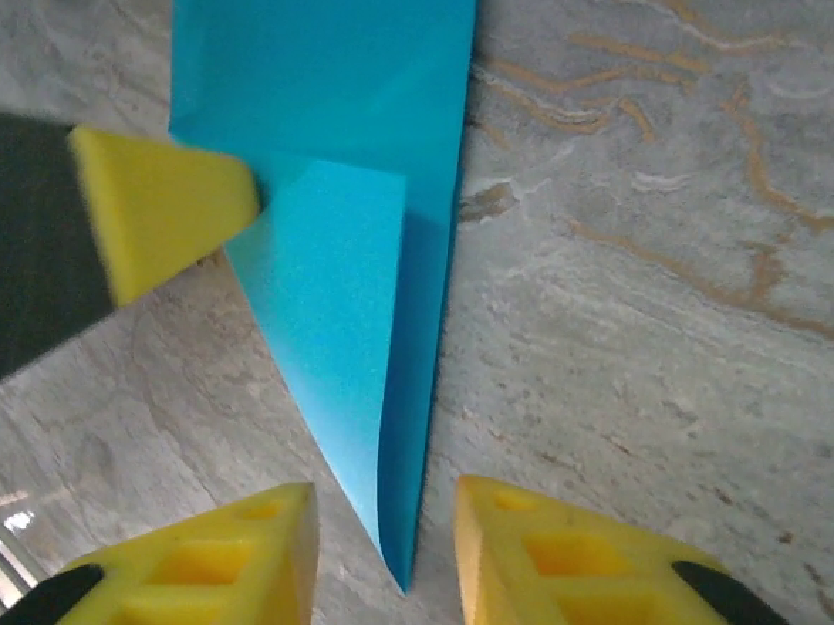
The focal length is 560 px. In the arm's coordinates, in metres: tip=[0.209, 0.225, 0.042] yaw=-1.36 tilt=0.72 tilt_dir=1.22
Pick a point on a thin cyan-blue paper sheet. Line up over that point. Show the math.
Thin cyan-blue paper sheet: at (320, 67)
Where the gripper would land: (468, 454)
Gap right in the image ≈ -0.035 m
Gap up in the image ≈ 0.085 m
Image right, in the arm's axes = (cos(yaw), sin(yaw)) = (cos(-1.36), sin(-1.36)) = (0.209, -0.978)
Image up, in the arm's axes = (-sin(yaw), cos(yaw)) = (0.978, 0.209)
Move = gap right × image right + gap up × image up = -0.035 × (0.209, -0.978) + 0.085 × (0.978, 0.209) = (0.076, 0.052) m
Goal = tip + move = (0.209, 0.225) + (0.076, 0.052) = (0.285, 0.277) m
Distance to move = √(0.076² + 0.052²) = 0.092 m
Lined up before moving (within 0.02 m)? 0.092 ≥ 0.02, so no
